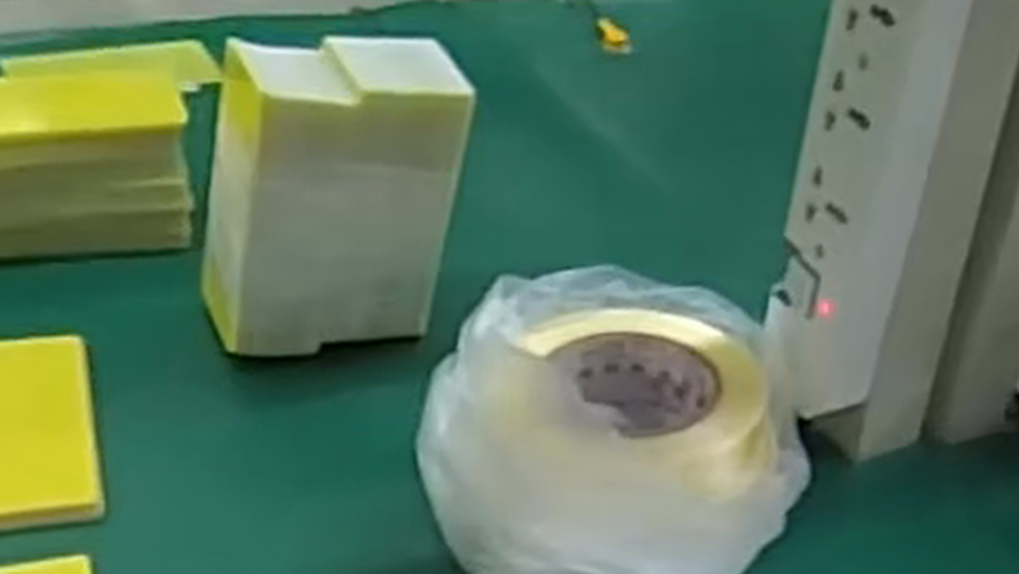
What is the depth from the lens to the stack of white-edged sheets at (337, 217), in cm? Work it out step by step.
Edges: (337, 36), (337, 345)
Actual size parallel to the image plane: about 15.9 cm
Size in pixels = 345 - 36 = 309 px
Focal length: about 1520 px
Distance = focal length * actual size / size in pixels = 1520 * 15.9 / 309 = 78.2 cm
